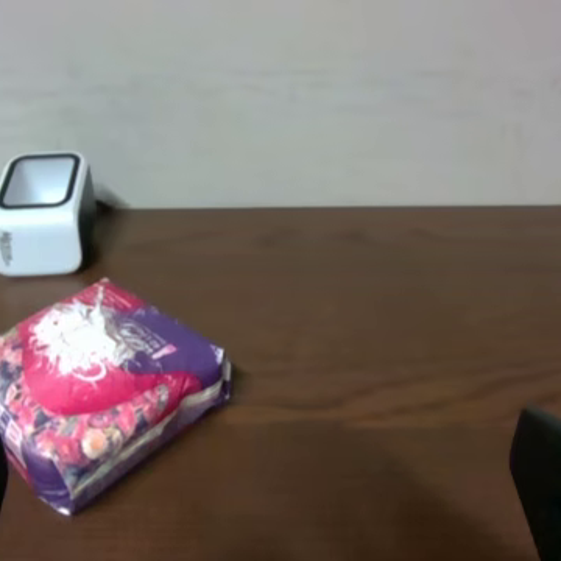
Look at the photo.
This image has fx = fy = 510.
> The scanner, left or right of the fingertips, and how much?
A. 0.187 metres to the left B. 0.187 metres to the right
A
> How far forward along the tool axis does the scanner sit relative to the gripper's fingertips?
A. 0.175 metres B. 0.252 metres C. 0.362 metres D. 0.521 metres
C
